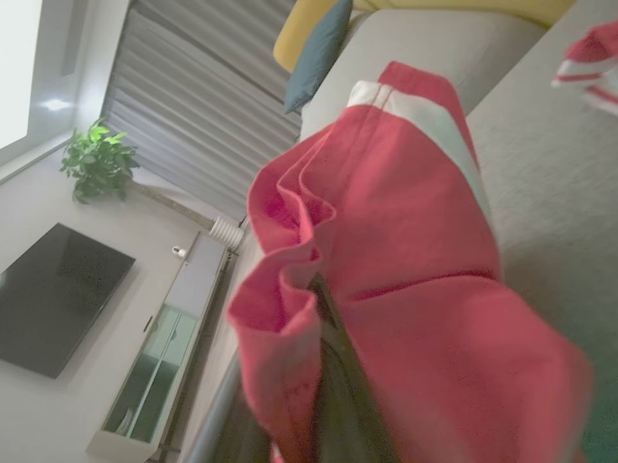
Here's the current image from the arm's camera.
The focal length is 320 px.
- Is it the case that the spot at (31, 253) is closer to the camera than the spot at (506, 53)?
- No.
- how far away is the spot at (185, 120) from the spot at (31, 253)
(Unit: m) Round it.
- 2.1 meters.
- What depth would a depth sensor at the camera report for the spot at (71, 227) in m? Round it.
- 2.8 meters.
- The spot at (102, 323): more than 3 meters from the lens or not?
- No.
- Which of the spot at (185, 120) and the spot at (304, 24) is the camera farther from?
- The spot at (185, 120).
